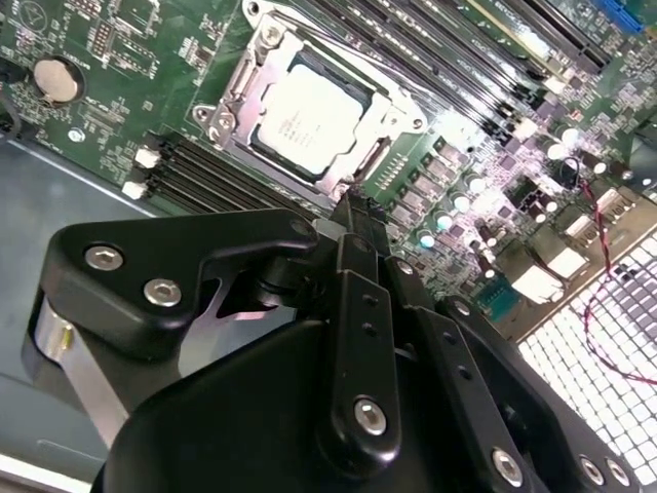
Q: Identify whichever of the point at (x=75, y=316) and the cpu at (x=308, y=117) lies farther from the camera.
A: cpu at (x=308, y=117)
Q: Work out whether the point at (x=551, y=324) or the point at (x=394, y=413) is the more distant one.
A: point at (x=551, y=324)
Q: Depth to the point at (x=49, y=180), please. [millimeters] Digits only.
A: 215
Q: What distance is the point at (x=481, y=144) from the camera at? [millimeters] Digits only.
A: 210
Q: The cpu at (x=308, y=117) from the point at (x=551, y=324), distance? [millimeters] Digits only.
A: 168
